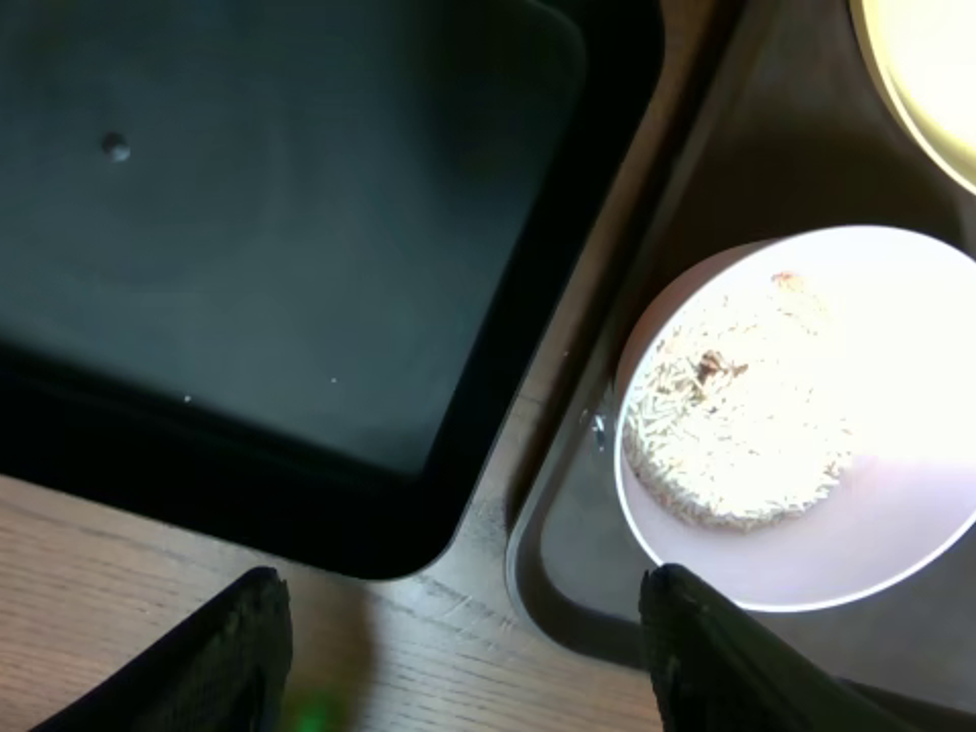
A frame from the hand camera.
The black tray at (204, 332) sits 156 mm from the gripper's fingertips.
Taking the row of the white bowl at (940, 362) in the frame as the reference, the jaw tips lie below it.
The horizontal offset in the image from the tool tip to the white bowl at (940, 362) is 153 mm to the right.
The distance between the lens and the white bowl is 208 mm.
